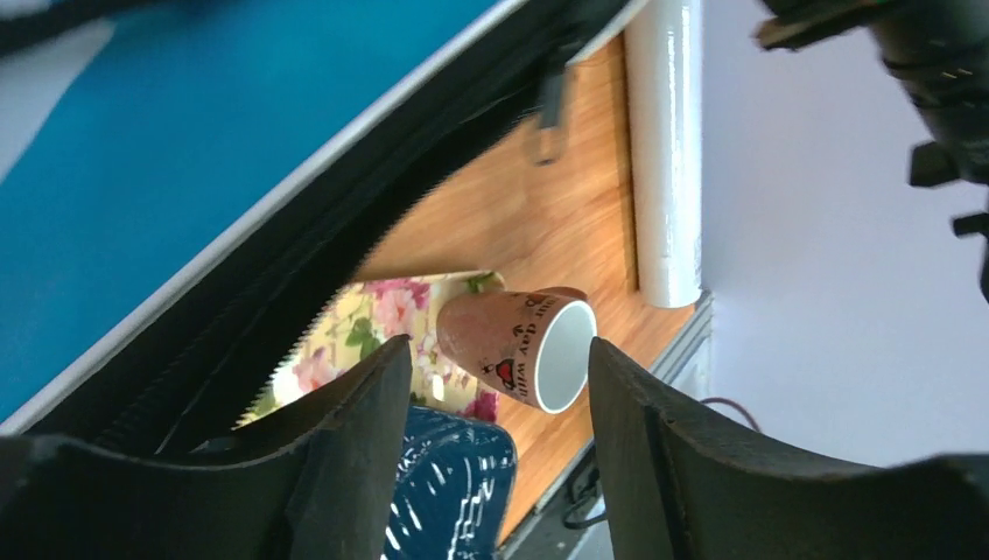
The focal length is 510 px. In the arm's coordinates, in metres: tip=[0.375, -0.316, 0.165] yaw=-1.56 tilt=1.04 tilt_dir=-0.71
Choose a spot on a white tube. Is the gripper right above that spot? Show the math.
White tube: at (664, 37)
Where the gripper would land: (274, 280)
Error right in the image: about 0.311 m
Error up in the image: about 0.171 m
Image right, in the arm's axes = (cos(yaw), sin(yaw)) = (cos(-1.56), sin(-1.56)) = (0.011, -1.000)
Image up, in the arm's axes = (-sin(yaw), cos(yaw)) = (1.000, 0.011)
Move = error right * image right + error up * image up = 0.311 * (0.011, -1.000) + 0.171 * (1.000, 0.011) = (0.174, -0.309) m
Goal = tip + move = (0.375, -0.316) + (0.174, -0.309) = (0.549, -0.625) m
Length of the move = sqrt(0.174^2 + (-0.309)^2) = 0.355 m
Lined up (within 0.02 m)? 0.355 >= 0.02, so no
